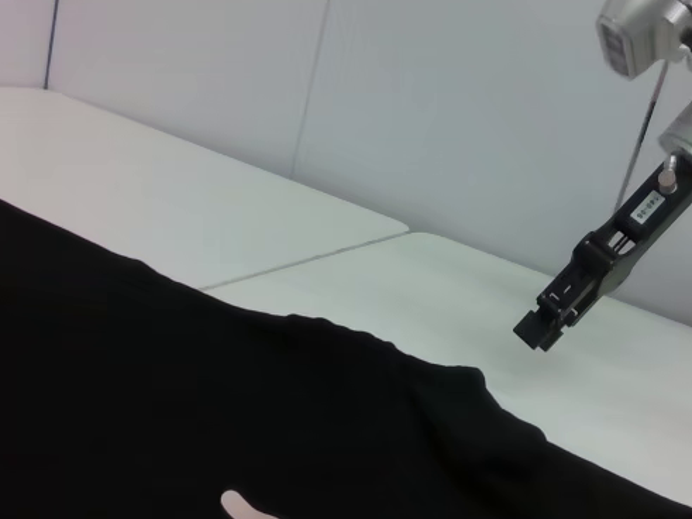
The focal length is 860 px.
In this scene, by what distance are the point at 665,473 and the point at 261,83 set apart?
2.172 ft

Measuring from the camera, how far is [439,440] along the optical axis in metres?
0.469

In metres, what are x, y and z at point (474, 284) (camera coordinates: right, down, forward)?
(0.119, 0.023, 0.795)

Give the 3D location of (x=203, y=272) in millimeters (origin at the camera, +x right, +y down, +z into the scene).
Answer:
(-108, 10, 654)

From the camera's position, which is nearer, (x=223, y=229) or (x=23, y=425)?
(x=23, y=425)

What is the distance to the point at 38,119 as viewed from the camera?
38.36 inches

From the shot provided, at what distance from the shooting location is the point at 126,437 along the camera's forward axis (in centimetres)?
40.9

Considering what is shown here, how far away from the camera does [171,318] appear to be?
545 mm

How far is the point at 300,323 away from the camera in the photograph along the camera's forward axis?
56.2 cm

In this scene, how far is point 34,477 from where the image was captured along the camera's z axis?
0.367m

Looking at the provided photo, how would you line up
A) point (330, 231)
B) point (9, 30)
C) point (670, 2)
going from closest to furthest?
point (670, 2) < point (330, 231) < point (9, 30)

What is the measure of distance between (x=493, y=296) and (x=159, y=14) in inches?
22.14

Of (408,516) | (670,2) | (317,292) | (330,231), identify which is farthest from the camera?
(330,231)

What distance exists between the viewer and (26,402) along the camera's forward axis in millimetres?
420

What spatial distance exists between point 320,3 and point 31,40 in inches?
15.37

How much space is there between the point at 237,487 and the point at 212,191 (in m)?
0.522

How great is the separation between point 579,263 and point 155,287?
0.925 ft

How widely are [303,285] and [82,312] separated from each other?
0.199 m

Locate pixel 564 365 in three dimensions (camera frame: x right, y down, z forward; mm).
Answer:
(166, 81, 649)

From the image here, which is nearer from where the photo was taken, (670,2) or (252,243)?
(670,2)

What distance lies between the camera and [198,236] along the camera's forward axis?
73.5 cm

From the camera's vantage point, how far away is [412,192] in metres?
0.947
